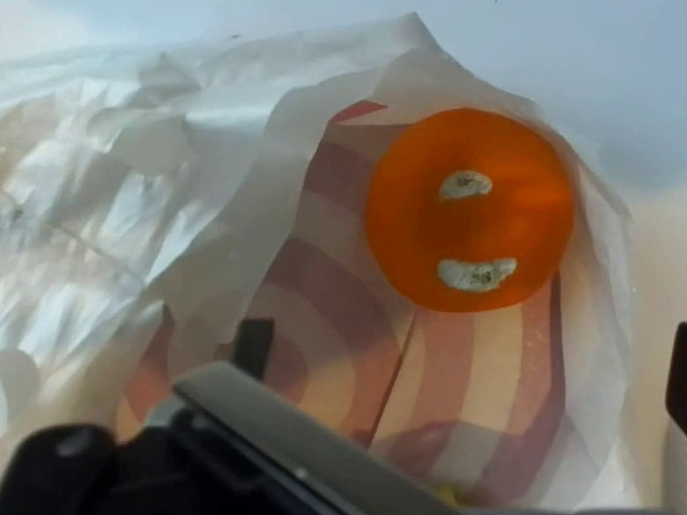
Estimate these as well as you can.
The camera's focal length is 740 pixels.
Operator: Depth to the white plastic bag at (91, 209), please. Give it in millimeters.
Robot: I'd estimate 189 millimeters.
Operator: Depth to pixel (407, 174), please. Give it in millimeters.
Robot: I'd estimate 256 millimeters.
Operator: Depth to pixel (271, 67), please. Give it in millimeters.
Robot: I'd estimate 198 millimeters.
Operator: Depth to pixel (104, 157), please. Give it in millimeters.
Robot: I'd estimate 183 millimeters.
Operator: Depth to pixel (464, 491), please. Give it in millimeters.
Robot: I'd estimate 342 millimeters.
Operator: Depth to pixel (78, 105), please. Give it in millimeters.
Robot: I'd estimate 182 millimeters.
